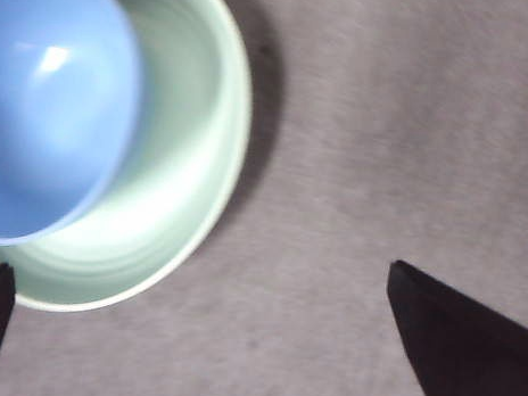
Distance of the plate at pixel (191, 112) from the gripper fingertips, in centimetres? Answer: 16.7 cm.
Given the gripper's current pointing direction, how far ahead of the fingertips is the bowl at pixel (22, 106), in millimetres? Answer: 196 mm.
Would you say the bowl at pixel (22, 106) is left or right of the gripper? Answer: Left.
